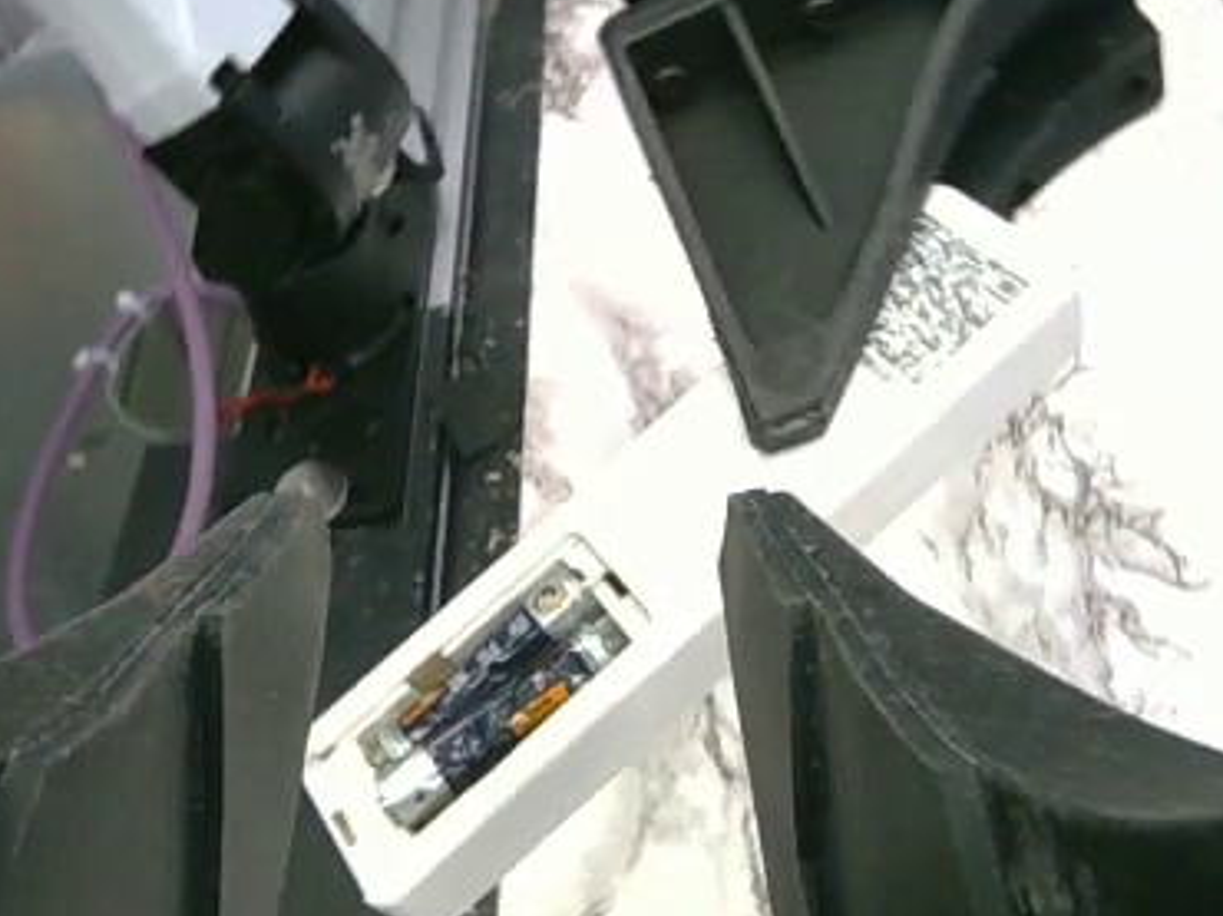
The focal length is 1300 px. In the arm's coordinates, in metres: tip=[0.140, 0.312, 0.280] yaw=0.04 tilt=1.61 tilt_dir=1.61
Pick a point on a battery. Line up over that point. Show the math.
Battery: pixel (461, 755)
Spot straight below the gripper: (599, 766)
Offset right in the image ≈ -0.021 m
Offset up in the image ≈ 0.003 m
Image right, in the arm's axes = (cos(yaw), sin(yaw)) = (cos(0.04), sin(0.04)) = (0.999, 0.040)
Image up, in the arm's axes = (-sin(yaw), cos(yaw)) = (-0.040, 0.999)
Move = offset right * image right + offset up * image up = -0.021 * (0.999, 0.040) + 0.003 * (-0.040, 0.999) = (-0.021, 0.002) m
Target = tip + move = (0.140, 0.312) + (-0.021, 0.002) = (0.119, 0.314) m
Length of the move = sqrt((-0.021)^2 + 0.002^2) = 0.021 m
Lined up before the move (within 0.02 m)? 0.021 >= 0.02, so no
